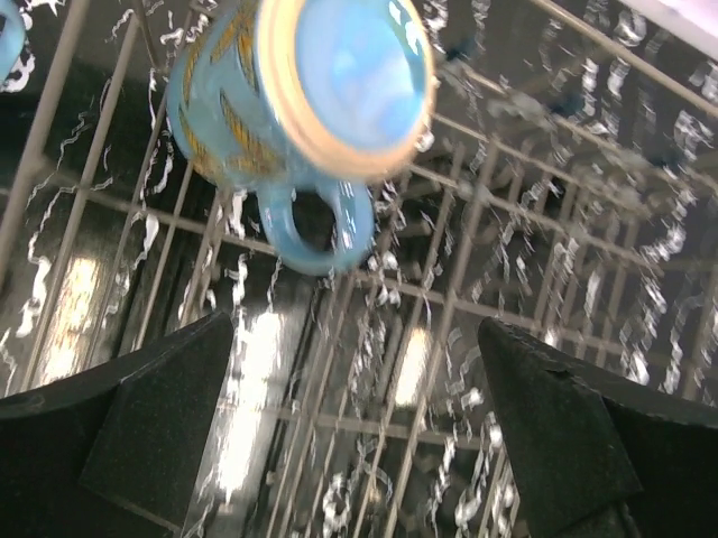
What depth does the camera see the light blue mug at [304, 91] at?
14.6 cm
The spot at [1, 244] and the spot at [429, 355]: which is further from the camera?
the spot at [429, 355]
Find the distance between the spot at [557, 513] and the camera.
9.4 cm
Is it more than 70 cm from the camera to the spot at [146, 215]? Yes or no?
no
Which of the spot at [301, 516] or the spot at [18, 234] is the shorter distance from the camera?
the spot at [18, 234]
What is the depth value of the spot at [19, 142]?
28.0 cm
